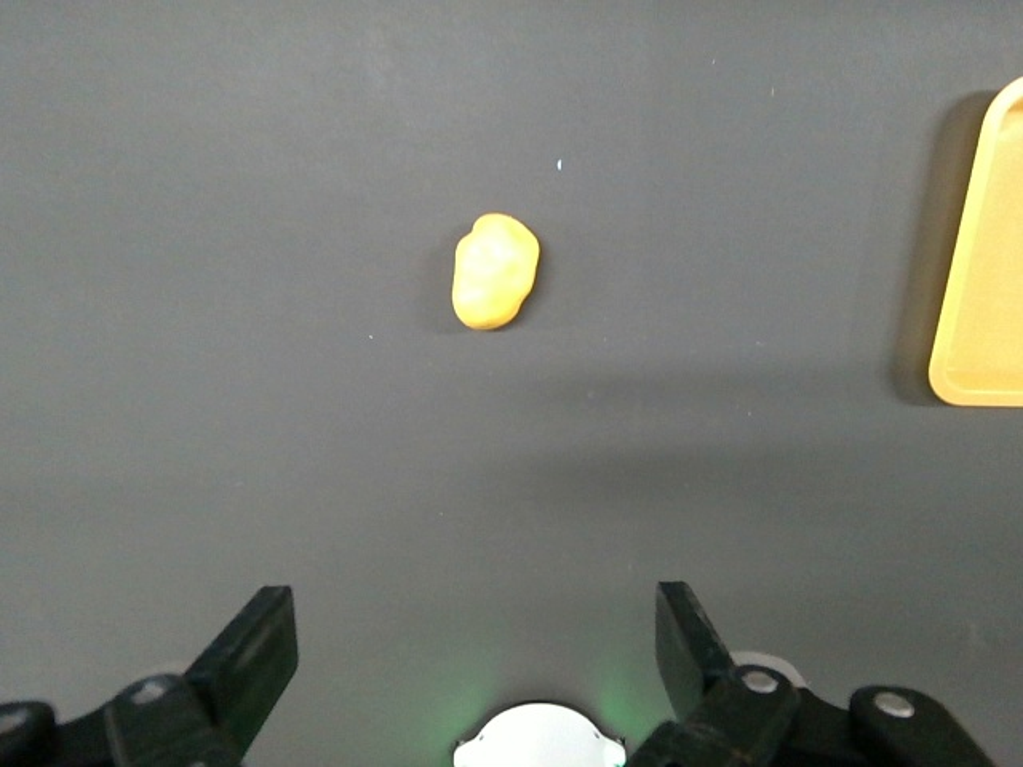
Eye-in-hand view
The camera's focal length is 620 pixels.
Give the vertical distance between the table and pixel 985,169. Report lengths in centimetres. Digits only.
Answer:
1.9
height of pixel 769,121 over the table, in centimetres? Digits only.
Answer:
0.0
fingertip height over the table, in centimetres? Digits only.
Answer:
38.4
